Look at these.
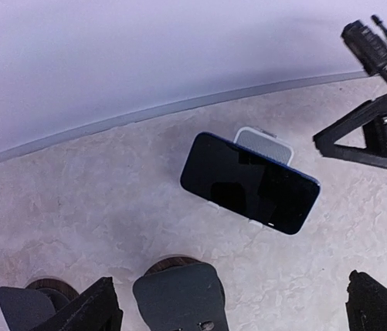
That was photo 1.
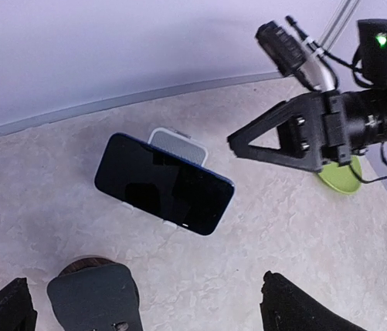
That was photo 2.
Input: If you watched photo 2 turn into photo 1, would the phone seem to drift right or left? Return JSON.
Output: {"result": "right"}
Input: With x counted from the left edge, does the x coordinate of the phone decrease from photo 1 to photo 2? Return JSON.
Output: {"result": "yes"}
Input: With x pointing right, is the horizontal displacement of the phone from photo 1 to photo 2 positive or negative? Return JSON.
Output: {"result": "negative"}
